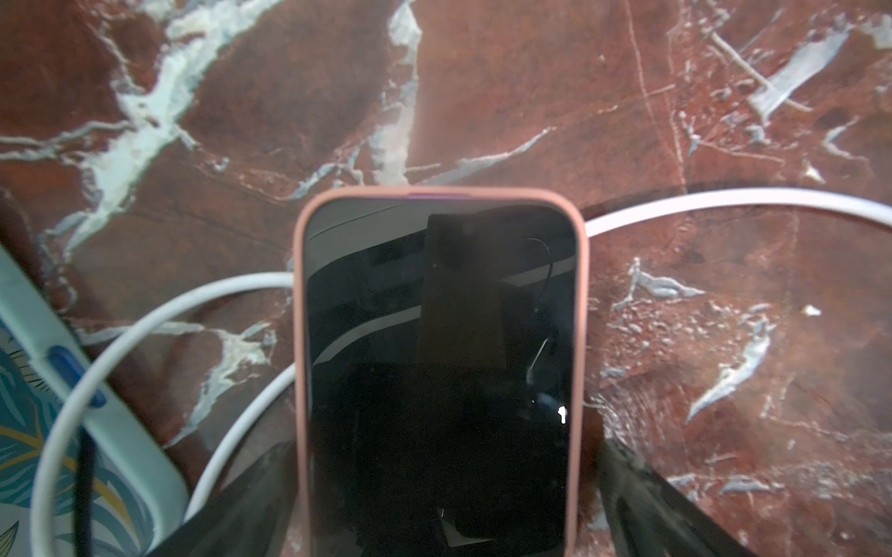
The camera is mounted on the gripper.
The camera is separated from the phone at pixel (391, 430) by 86mm.
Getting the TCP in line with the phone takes 15mm to the left and 14mm up.
